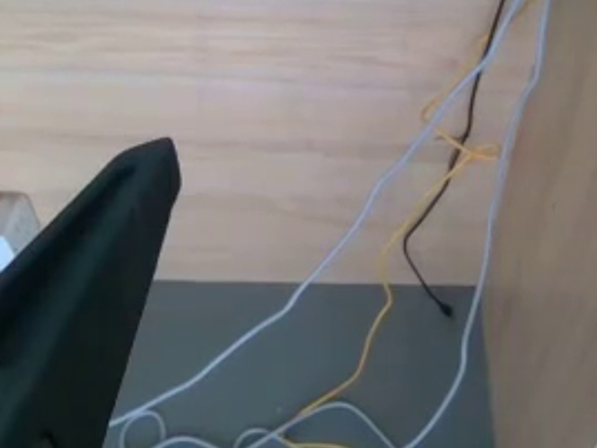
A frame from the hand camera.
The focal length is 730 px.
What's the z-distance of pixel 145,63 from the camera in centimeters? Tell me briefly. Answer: Roughly 93.4 centimeters.
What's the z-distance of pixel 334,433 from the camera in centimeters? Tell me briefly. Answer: Roughly 107.4 centimeters.
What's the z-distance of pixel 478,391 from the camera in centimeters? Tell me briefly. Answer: Roughly 109.2 centimeters.
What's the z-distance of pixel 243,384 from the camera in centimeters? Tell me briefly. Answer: Roughly 113.0 centimeters.
